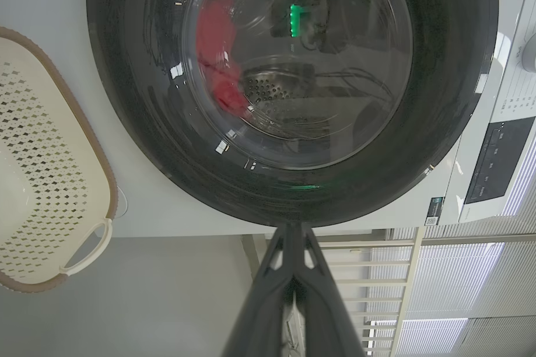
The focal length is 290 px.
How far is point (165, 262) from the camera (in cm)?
82.3
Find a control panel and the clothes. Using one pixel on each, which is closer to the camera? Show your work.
Control panel: at (494, 158), depth ≈ 46.2 cm
Clothes: at (217, 35), depth ≈ 39.8 cm
Compare the depths: 39.8 < 46.2
Closer to the camera: clothes
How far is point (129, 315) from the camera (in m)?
0.659
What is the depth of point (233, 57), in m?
0.428
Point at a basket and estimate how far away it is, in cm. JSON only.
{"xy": [16, 153], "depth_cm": 41.5}
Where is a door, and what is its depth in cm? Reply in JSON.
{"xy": [453, 94], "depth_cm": 34.9}
